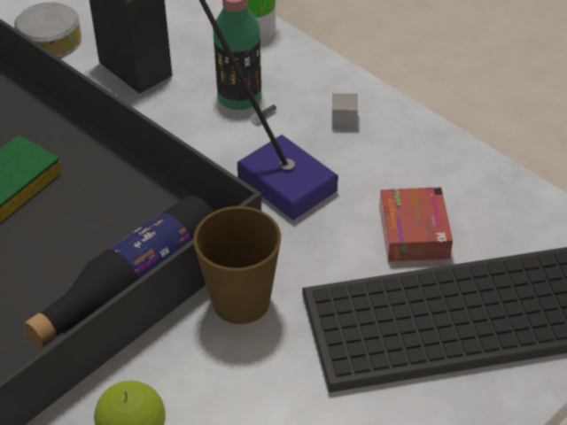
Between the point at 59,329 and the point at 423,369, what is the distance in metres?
0.361

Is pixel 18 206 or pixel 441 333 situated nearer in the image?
pixel 441 333

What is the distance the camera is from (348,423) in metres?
1.103

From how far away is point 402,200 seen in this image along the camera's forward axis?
1270 millimetres

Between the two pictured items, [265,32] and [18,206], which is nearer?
[18,206]

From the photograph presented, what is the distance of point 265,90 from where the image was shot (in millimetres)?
1452

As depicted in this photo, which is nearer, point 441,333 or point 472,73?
point 441,333

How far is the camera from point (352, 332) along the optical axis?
3.802ft

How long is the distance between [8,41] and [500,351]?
735 millimetres

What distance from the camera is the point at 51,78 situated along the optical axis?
141.7 centimetres

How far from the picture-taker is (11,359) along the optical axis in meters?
1.157

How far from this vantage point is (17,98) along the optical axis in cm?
144.2

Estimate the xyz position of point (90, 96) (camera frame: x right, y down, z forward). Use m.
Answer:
(-0.231, -0.138, 1.368)

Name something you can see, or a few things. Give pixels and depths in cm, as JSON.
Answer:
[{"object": "bottle", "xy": [119, 268], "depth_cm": 115.4}, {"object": "can", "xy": [50, 27], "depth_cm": 149.3}]

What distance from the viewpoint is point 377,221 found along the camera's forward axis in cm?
129.0

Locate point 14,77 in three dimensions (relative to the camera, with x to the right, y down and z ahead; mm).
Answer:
(-346, -174, 1472)

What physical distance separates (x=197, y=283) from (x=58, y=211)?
203mm

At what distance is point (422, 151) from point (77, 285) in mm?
458
